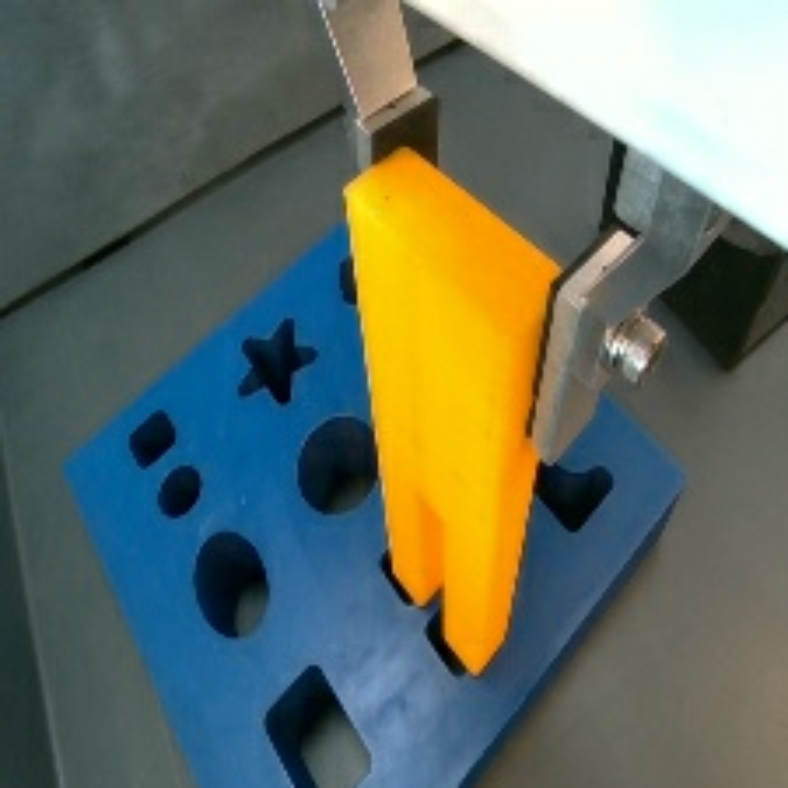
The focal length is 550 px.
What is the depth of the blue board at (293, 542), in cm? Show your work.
Actual size: about 23.5 cm
Edges: (128, 415), (517, 714)
Size in pixels = sqrt((517 - 128)^2 + (714 - 415)^2) = 491 px
Distance from the camera = focal length * actual size / size in pixels = 550 * 23.5 / 491 = 26.3 cm
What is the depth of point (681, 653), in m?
0.28
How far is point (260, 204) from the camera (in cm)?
43.3
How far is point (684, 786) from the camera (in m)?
0.25
